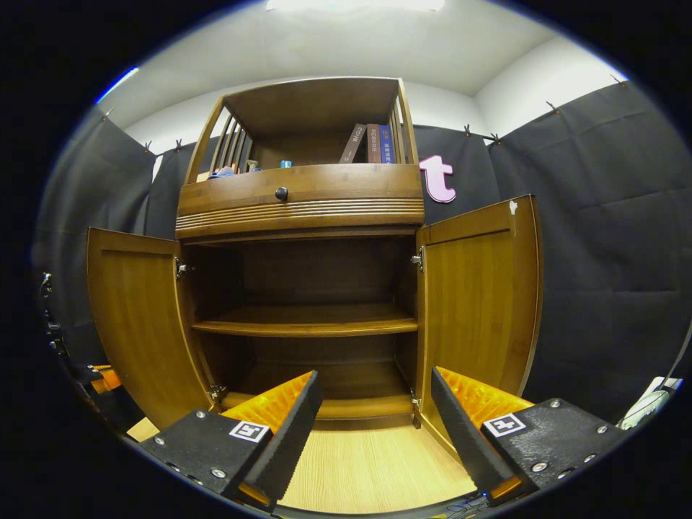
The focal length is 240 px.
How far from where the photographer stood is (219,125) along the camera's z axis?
1.18 m

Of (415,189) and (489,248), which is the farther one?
(415,189)

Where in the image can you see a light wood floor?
(370, 468)

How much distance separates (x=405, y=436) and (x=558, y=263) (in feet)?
3.29

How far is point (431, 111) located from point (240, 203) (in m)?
2.29

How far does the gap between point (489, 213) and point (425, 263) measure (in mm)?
218

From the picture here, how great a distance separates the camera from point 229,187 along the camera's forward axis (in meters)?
0.44

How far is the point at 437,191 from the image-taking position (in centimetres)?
103.5

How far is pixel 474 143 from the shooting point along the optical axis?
110.6 cm

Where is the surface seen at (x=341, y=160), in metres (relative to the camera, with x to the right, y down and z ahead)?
(-0.022, -0.355, 0.669)

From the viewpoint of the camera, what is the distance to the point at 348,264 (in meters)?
0.85

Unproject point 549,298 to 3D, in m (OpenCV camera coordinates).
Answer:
(0.938, 0.205, 0.745)

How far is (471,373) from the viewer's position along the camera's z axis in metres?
0.26

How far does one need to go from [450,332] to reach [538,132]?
132.1cm

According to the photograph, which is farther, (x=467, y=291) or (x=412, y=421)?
(x=412, y=421)

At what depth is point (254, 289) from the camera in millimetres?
814

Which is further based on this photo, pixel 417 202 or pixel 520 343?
pixel 417 202

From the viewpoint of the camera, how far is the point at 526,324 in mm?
171
